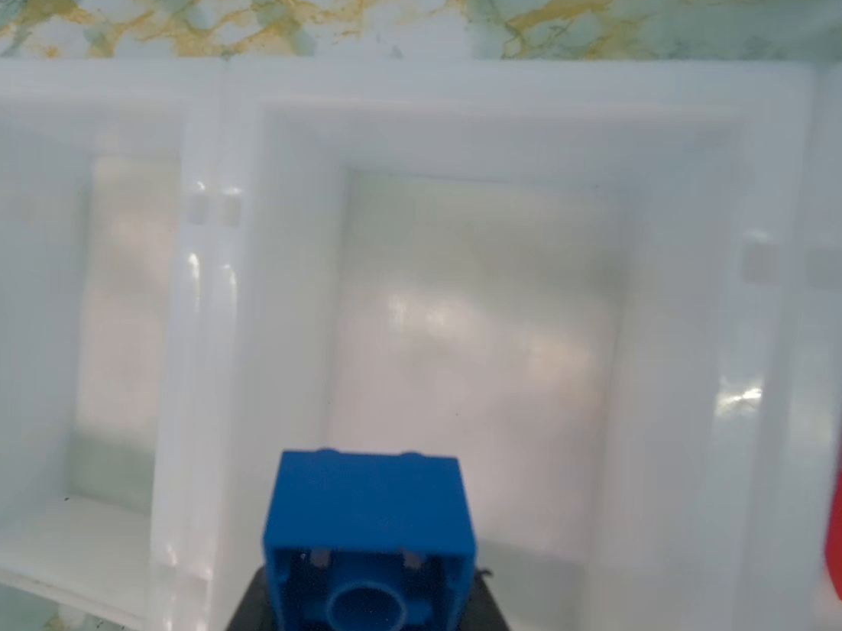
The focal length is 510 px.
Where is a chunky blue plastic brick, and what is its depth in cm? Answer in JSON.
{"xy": [368, 530], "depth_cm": 7.6}
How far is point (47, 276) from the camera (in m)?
0.21
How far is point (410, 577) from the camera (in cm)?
8.0
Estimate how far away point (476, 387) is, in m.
0.18
